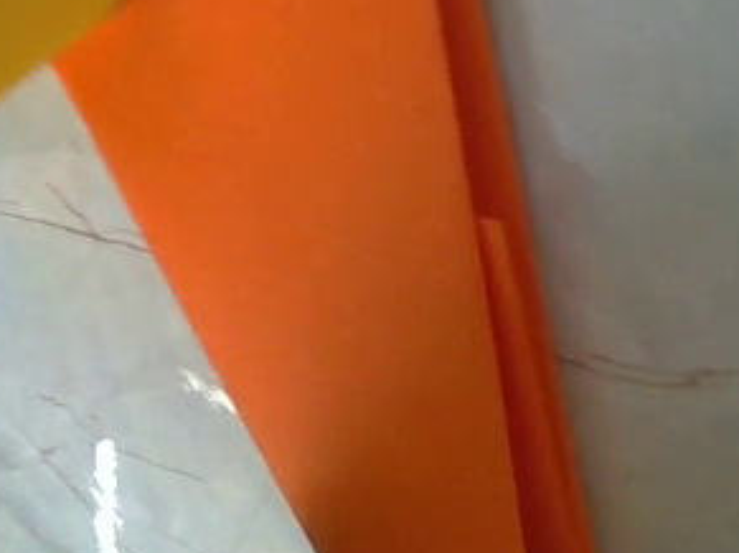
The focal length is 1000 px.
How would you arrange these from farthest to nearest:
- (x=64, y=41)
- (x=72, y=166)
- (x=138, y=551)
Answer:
(x=138, y=551)
(x=72, y=166)
(x=64, y=41)

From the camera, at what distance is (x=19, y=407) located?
12.5 centimetres

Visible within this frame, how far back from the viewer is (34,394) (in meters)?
0.121

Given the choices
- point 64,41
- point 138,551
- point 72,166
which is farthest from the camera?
point 138,551

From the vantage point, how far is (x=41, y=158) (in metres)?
0.101

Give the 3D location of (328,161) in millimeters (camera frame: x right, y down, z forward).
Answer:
(-3, -9, 76)

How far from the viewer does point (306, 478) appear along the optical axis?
93 millimetres

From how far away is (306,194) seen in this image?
0.079 metres

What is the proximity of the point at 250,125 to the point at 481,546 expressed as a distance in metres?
0.039

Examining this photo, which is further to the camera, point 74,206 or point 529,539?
point 74,206

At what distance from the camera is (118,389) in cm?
11.0

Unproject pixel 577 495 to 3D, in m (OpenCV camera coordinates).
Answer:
(0.016, 0.017, 0.078)

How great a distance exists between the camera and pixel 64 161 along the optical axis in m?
0.098

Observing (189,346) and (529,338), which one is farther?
(189,346)

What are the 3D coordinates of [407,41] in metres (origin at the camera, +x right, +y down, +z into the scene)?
(0.002, -0.016, 0.068)

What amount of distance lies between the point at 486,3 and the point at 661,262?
2.0 centimetres

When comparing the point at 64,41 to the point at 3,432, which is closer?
the point at 64,41

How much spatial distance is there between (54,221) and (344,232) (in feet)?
0.134

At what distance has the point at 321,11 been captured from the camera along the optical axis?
7.1 cm

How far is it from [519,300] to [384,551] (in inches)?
1.22

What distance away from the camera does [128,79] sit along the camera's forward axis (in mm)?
85
